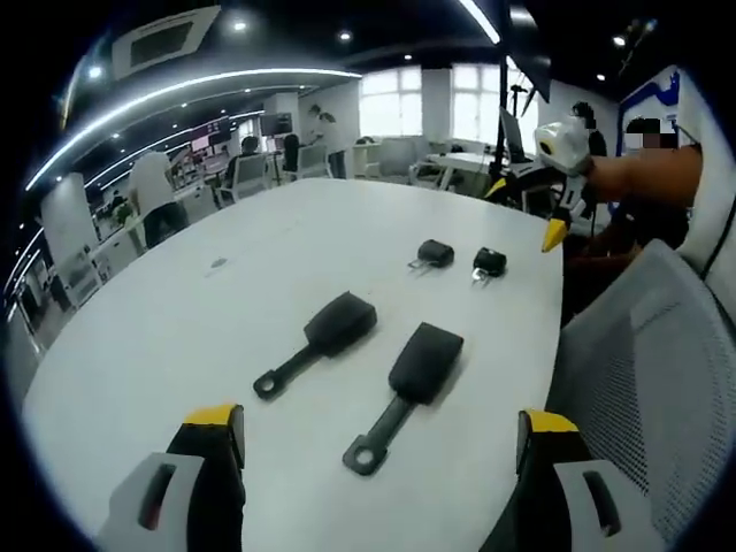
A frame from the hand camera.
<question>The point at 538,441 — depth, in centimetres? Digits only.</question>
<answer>6.3</answer>
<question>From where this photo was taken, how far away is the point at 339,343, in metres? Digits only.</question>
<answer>0.244</answer>
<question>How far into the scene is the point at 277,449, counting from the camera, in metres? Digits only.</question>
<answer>0.157</answer>
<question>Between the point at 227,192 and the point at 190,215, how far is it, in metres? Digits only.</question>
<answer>0.526</answer>
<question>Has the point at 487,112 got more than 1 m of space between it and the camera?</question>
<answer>Yes</answer>
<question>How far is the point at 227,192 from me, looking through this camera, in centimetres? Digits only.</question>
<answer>185.9</answer>
